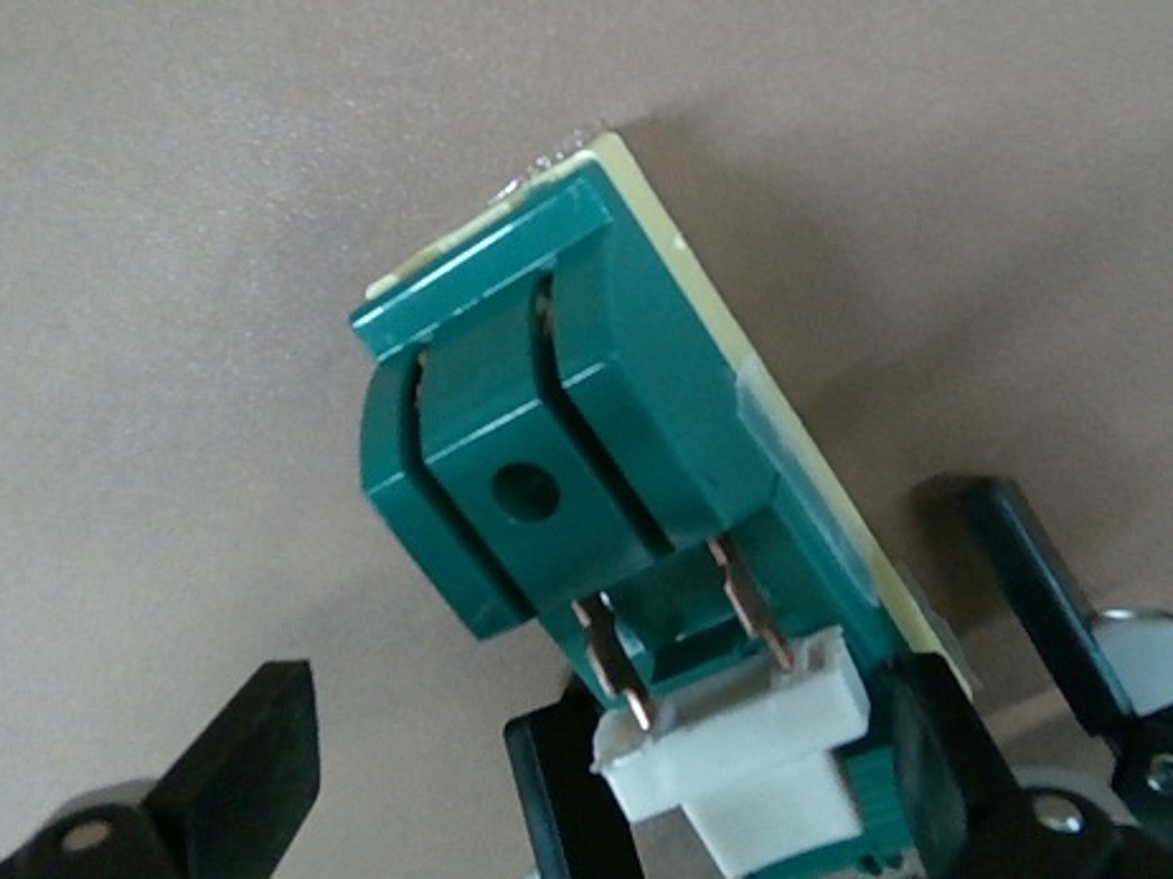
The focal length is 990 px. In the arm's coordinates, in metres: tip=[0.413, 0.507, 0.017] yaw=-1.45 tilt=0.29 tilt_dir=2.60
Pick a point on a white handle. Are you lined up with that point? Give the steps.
White handle: at (742, 773)
Spot straight below the gripper: (606, 674)
Gap right in the image ≈ 0.025 m
Gap up in the image ≈ 0.005 m, ignoring height (the point only appears below the landing spot because of the viewpoint)
Image right, in the arm's axes = (cos(yaw), sin(yaw)) = (cos(-1.45), sin(-1.45)) = (0.121, -0.993)
Image up, in the arm's axes = (-sin(yaw), cos(yaw)) = (0.993, 0.121)
Move = gap right × image right + gap up × image up = 0.025 × (0.121, -0.993) + 0.005 × (0.993, 0.121) = (0.008, -0.024) m
Goal = tip + move = (0.413, 0.507) + (0.008, -0.024) = (0.421, 0.483) m
Length of the move = √(0.008² + (-0.024)²) = 0.025 m
Lined up (within 0.02 m)? 0.025 ≥ 0.02, so no
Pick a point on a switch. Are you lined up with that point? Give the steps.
Switch: at (592, 440)
Spot straight below the gripper: (606, 674)
Gap right in the image ≈ 0.006 m
Gap up in the image ≈ 0.058 m
Image right, in the arm's axes = (cos(yaw), sin(yaw)) = (cos(-1.45), sin(-1.45)) = (0.121, -0.993)
Image up, in the arm's axes = (-sin(yaw), cos(yaw)) = (0.993, 0.121)
Move = gap right × image right + gap up × image up = 0.006 × (0.121, -0.993) + 0.058 × (0.993, 0.121) = (0.058, 0.001) m
Goal = tip + move = (0.413, 0.507) + (0.058, 0.001) = (0.471, 0.508) m
Length of the move = √(0.058² + 0.001²) = 0.058 m
Lined up (within 0.02 m)? 0.058 ≥ 0.02, so no
